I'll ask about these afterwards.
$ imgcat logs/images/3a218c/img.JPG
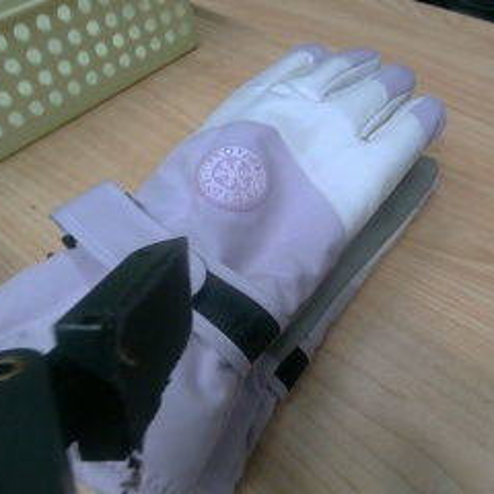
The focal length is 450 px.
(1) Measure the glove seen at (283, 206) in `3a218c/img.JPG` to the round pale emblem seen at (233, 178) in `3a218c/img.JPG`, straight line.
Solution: 23 mm
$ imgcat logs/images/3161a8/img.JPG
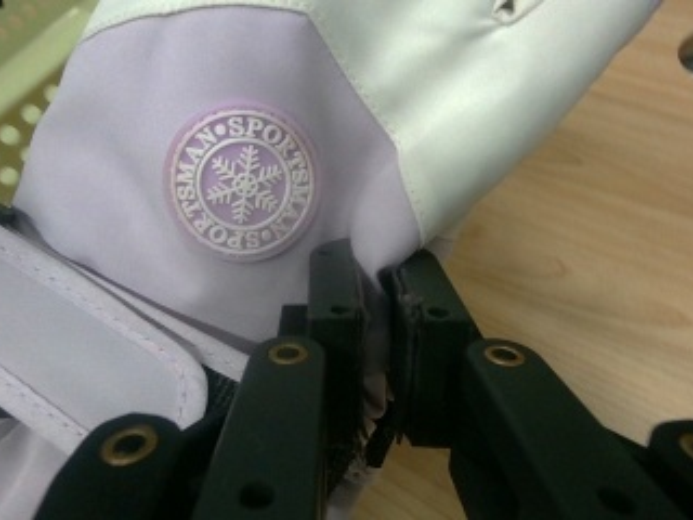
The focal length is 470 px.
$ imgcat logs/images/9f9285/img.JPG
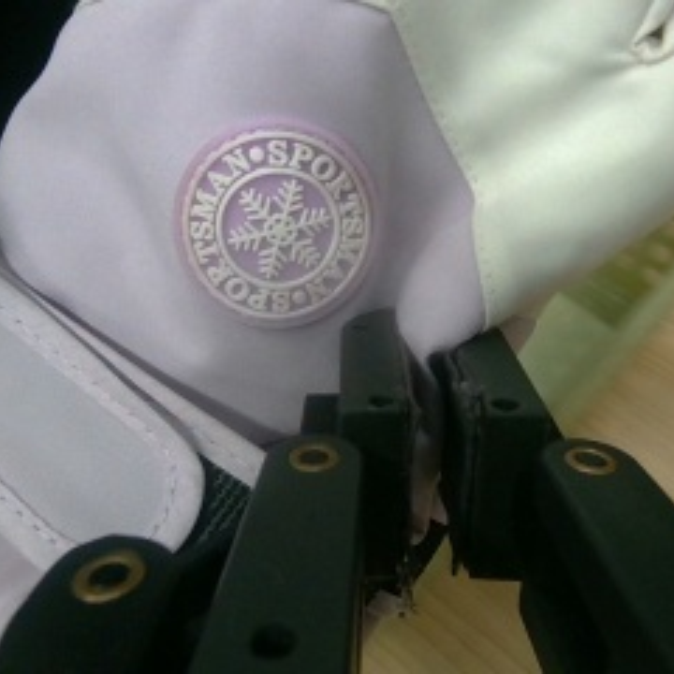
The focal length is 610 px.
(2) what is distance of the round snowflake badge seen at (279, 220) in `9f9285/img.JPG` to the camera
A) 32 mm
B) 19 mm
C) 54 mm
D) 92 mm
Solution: D
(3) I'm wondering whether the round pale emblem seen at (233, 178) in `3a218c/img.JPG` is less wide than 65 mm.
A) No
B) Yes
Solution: B
